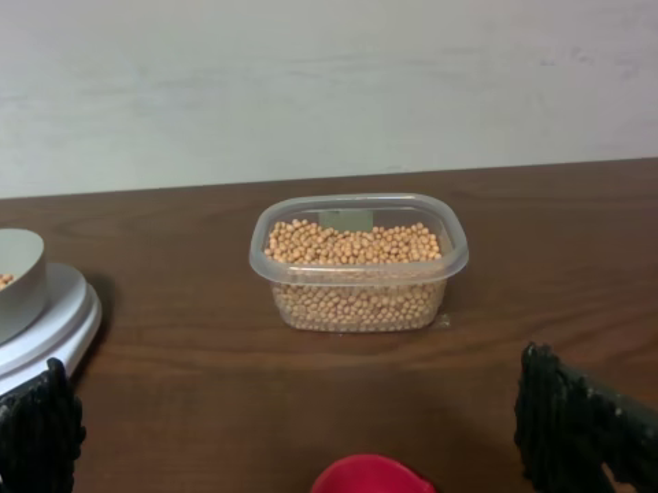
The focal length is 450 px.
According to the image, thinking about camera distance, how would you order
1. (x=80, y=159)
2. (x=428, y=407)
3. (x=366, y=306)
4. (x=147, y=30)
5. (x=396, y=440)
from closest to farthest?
1. (x=396, y=440)
2. (x=428, y=407)
3. (x=366, y=306)
4. (x=147, y=30)
5. (x=80, y=159)

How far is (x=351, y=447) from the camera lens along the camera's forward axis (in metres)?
0.271

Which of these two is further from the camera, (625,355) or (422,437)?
(625,355)

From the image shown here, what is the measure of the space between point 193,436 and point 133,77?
17.90 inches

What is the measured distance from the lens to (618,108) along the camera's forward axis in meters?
0.593

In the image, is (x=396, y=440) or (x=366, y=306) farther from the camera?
(x=366, y=306)

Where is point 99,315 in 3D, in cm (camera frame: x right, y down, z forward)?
(-19.4, 5.9, 35.8)

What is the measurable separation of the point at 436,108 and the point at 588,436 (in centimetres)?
55.5

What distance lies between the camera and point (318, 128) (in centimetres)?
58.5

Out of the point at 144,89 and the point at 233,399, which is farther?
the point at 144,89

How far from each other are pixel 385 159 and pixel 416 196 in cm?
23.2

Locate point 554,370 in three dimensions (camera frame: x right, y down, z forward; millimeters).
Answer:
(41, 23, 85)

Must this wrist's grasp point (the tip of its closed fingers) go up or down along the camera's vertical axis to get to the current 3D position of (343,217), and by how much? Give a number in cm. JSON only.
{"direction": "up", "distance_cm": 6.0}

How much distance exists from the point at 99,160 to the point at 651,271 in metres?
0.642

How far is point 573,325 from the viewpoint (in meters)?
0.356

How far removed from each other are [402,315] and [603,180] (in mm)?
389

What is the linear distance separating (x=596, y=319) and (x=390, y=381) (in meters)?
0.173

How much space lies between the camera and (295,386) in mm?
312

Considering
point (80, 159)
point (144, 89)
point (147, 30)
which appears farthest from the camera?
point (80, 159)

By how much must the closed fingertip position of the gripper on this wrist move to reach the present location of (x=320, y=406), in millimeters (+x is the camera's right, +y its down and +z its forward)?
(3, 72, 202)

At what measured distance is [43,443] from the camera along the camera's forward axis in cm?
8.0

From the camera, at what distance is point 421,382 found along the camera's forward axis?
0.312 meters

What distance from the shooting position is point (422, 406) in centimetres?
29.5

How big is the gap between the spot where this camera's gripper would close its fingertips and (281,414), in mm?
213

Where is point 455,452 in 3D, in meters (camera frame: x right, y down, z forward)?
(0.073, 0.120, 0.267)

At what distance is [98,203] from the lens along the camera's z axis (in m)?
0.588

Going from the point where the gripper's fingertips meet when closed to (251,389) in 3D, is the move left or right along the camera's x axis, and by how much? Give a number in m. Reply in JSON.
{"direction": "left", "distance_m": 0.046}
